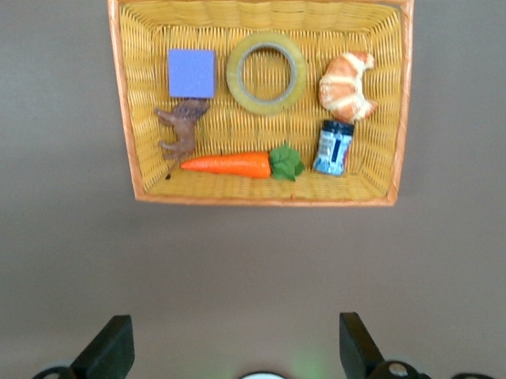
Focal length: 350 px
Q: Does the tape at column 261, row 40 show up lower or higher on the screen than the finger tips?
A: higher
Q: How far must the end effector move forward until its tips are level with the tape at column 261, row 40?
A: 353 mm
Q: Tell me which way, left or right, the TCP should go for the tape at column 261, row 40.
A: right
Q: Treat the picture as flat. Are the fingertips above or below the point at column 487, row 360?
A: above
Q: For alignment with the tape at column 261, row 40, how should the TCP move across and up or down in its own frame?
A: right 16 mm, up 230 mm
